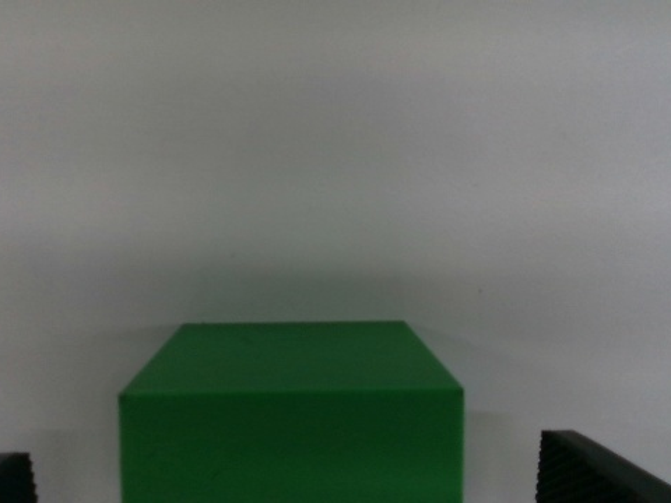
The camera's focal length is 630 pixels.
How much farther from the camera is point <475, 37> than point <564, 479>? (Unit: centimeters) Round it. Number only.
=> 3
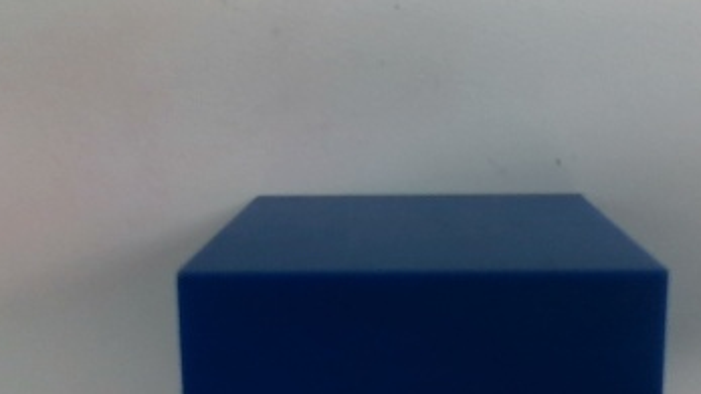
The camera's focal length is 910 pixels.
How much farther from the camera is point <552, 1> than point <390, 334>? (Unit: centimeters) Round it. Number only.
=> 4
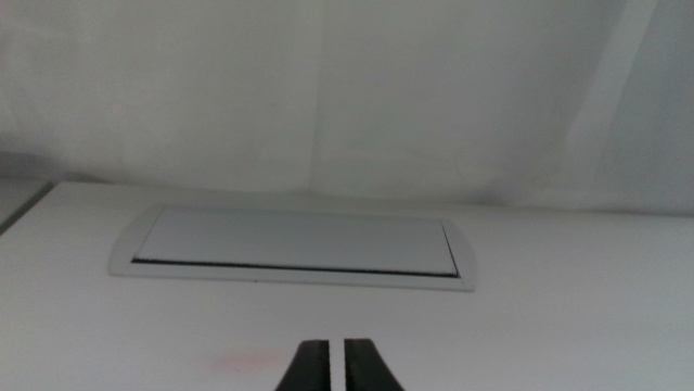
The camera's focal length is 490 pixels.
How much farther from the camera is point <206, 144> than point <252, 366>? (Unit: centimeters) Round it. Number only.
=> 19
